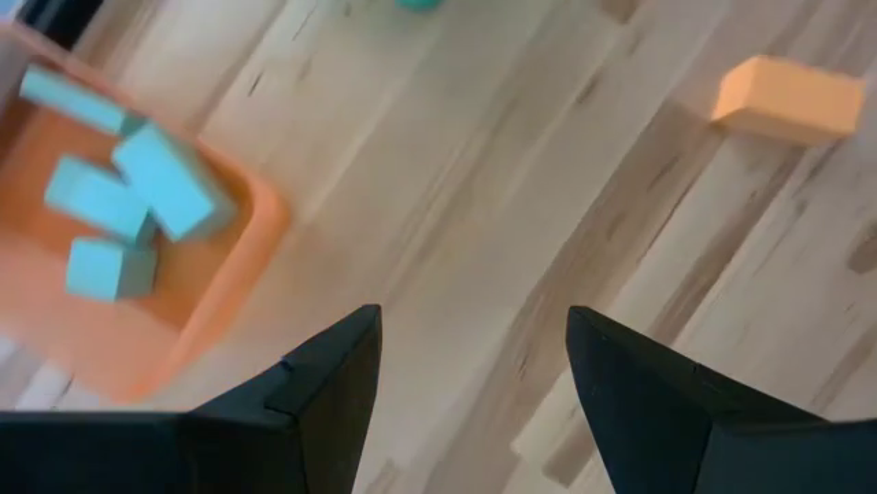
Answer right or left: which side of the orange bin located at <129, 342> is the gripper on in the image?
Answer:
right
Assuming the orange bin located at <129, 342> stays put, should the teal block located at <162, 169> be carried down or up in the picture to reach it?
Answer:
down
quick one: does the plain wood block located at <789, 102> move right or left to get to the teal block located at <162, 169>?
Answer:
left
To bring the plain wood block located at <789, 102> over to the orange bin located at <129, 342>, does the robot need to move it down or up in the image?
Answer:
down
